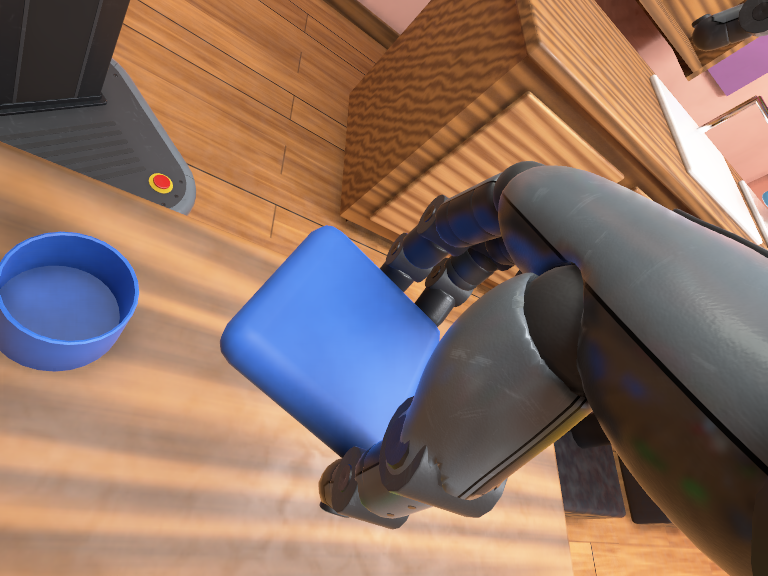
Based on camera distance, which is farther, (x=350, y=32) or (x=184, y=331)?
(x=350, y=32)

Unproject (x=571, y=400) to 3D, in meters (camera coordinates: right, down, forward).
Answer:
(0.033, 0.020, 0.084)

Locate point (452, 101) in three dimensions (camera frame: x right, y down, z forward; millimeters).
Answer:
(183, -498, 1251)

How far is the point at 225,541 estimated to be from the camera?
0.342m

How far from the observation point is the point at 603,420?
0.071m

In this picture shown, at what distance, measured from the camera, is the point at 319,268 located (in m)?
0.169

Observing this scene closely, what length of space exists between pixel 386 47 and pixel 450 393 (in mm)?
2523

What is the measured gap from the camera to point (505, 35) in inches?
45.48

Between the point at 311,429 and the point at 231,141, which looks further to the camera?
the point at 231,141

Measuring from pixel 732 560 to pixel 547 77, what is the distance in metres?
1.229

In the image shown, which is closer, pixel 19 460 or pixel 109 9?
pixel 19 460

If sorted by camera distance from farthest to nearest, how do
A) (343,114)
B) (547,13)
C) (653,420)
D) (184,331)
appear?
(343,114) → (547,13) → (184,331) → (653,420)

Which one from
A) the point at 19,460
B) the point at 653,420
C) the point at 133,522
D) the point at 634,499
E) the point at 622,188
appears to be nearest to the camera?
the point at 653,420

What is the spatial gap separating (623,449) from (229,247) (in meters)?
0.416

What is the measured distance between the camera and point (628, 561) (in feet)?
6.458

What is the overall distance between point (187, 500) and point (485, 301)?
329 mm

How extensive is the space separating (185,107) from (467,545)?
1.408m

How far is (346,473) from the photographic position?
134 millimetres

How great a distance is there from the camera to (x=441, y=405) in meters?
0.095

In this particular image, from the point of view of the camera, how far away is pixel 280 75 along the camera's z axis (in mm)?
1740

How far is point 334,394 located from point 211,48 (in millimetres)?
1741

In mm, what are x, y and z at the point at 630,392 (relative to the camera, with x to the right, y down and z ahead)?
(34, 14, 64)

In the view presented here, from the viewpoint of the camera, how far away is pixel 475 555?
0.484 m
